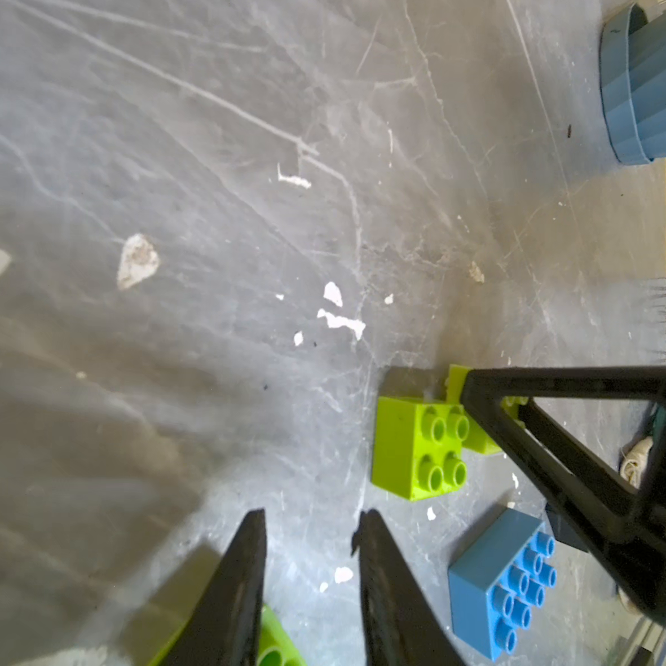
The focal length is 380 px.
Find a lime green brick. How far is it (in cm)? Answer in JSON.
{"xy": [419, 470], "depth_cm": 13.6}
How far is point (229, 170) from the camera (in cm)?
11.1
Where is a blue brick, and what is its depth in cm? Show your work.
Pixel: (502, 577)
Edges: (461, 554), (540, 606)
Span in the image = sqrt((540 - 461)^2 + (606 - 554)^2) = 95 px
Real span: about 4.4 cm
Distance = focal length * real span / span in the image = 380 * 4.4 / 95 = 17.6 cm
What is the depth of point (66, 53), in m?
0.086
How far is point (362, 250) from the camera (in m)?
0.145
